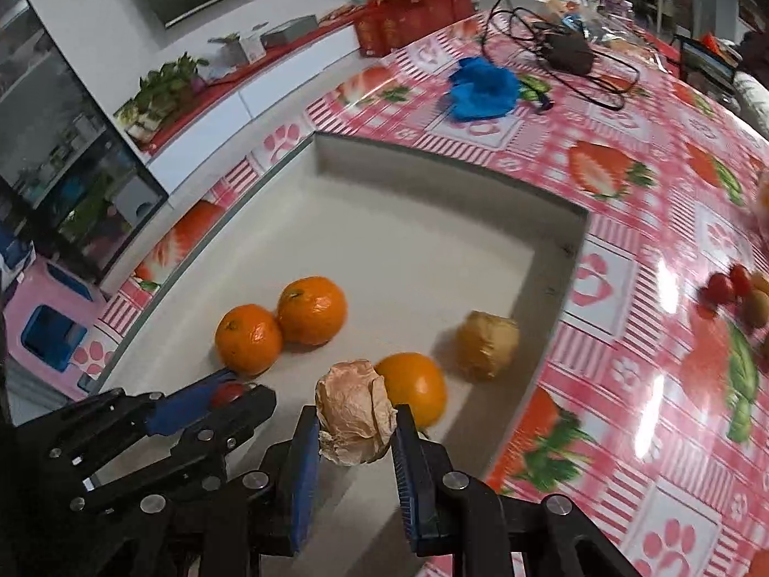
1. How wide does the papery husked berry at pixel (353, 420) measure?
2.6 centimetres.
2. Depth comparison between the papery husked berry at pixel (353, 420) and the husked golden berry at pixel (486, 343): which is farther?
The husked golden berry.
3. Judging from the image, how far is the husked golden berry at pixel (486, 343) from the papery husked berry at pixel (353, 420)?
7.0 centimetres.
